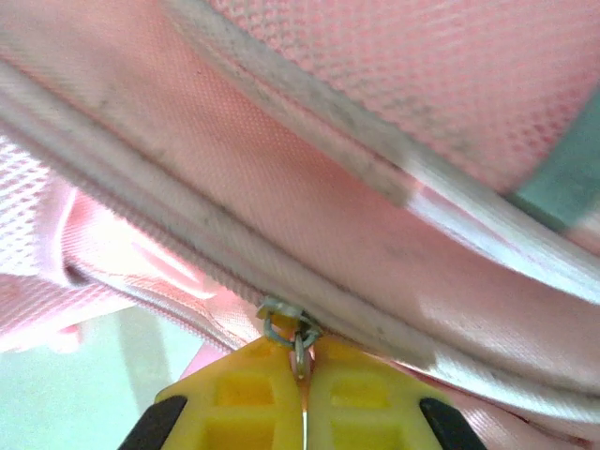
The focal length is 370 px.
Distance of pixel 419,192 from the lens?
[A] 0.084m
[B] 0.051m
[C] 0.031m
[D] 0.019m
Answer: A
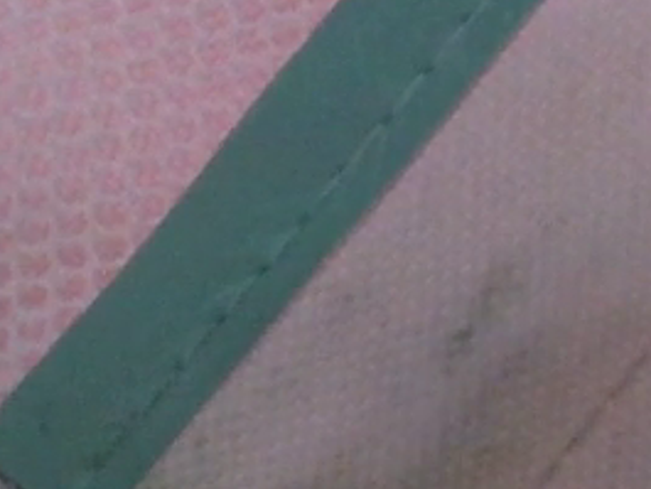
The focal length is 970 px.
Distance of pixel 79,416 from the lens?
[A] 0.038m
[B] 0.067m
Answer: B
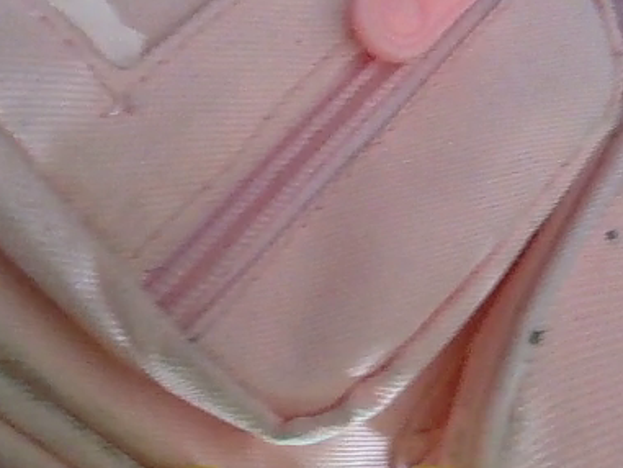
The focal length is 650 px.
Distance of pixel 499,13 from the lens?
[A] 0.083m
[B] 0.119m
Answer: B
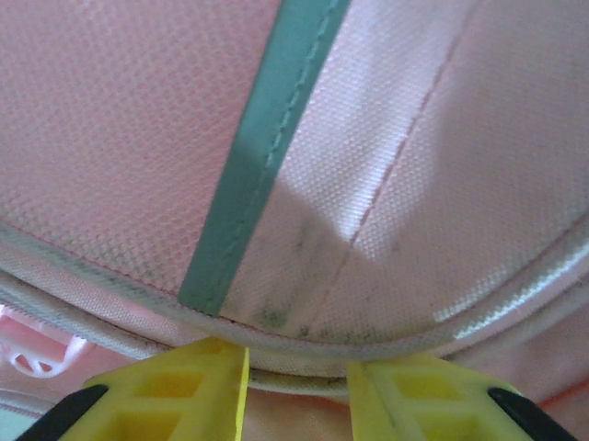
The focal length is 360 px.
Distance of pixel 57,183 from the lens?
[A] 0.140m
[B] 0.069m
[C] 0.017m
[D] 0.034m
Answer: B
